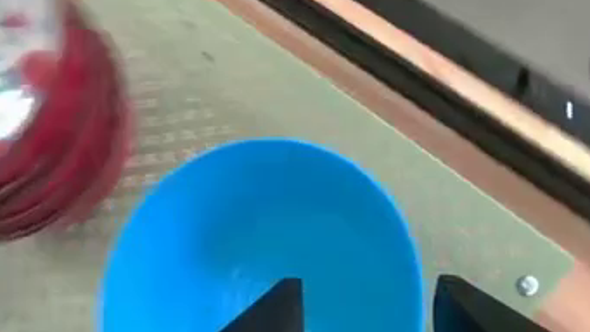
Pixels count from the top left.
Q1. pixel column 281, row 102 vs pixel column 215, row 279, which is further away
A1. pixel column 281, row 102

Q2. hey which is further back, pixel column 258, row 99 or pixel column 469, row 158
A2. pixel column 469, row 158

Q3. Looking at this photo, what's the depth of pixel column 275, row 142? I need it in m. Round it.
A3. 0.22

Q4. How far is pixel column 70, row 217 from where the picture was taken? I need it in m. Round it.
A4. 0.25

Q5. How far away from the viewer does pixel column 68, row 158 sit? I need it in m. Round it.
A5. 0.23

